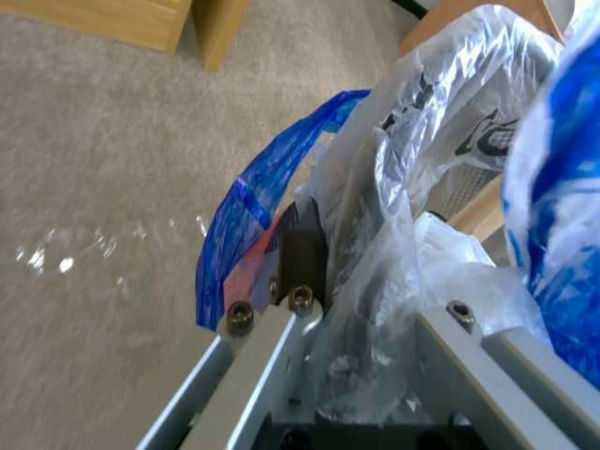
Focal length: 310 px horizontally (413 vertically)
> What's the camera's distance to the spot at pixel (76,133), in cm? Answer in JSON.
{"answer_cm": 40.4}
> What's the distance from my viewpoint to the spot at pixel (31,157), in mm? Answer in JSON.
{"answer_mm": 366}
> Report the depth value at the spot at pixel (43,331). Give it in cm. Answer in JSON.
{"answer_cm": 33.0}
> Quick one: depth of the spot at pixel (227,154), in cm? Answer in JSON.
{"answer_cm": 55.5}
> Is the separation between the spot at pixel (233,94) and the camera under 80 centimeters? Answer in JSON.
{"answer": true}
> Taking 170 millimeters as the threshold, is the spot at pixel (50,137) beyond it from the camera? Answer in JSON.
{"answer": true}
